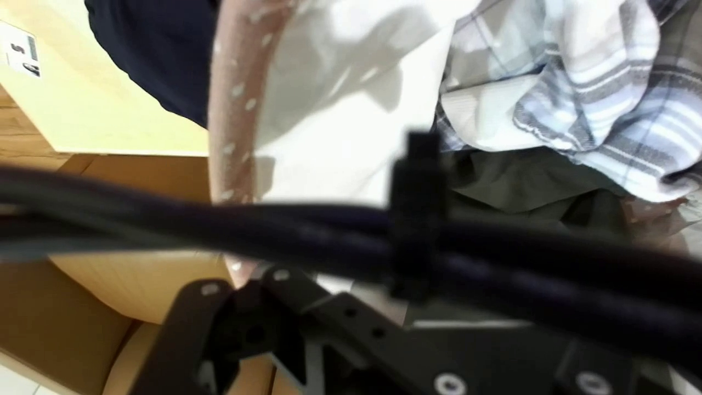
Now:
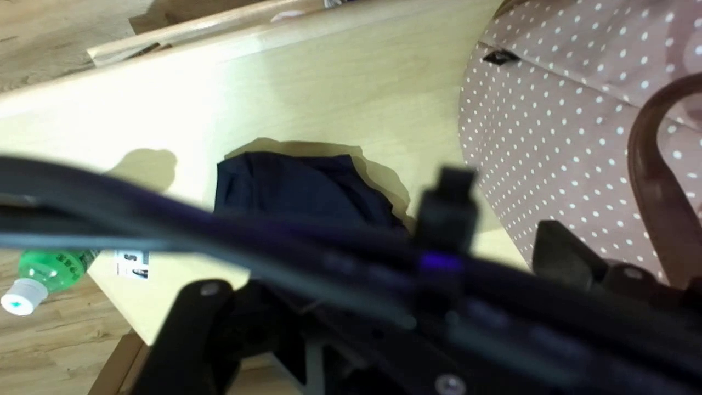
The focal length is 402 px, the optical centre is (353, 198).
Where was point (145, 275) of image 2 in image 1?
[36, 73]
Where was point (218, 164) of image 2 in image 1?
out of view
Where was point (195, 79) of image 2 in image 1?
out of view
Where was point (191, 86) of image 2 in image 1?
out of view
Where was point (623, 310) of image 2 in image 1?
on the gripper
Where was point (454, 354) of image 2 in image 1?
on the gripper
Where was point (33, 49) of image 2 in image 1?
out of view
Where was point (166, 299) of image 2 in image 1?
[64, 106]
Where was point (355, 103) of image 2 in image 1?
out of view
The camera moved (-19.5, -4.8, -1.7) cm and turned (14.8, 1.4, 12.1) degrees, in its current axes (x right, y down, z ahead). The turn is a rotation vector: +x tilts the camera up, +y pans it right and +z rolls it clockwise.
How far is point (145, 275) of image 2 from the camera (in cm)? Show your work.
Match in image 1: (36, 73)
Lens distortion: small
Corrected for the turn = (36, 73) rotated by (-14.8, -1.4, -12.1) degrees = (20, 247)
Disparity in x = 20 − 145 = -125 px
Pixels from centre = 20 − 353 = -333 px
Depth = (focal length × move right − pixels from centre × move ahead) ÷ disparity = (402 × (-19.5) − (-333) × (-1.7)) ÷ (-125) = (-7839 − 566.1) ÷ (-125) = -8405.1 ÷ (-125) = 67.2 cm
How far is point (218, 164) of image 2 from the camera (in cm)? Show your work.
Match in image 1: out of view, so can't triangulate
Estimated depth ≈ 54.7 cm
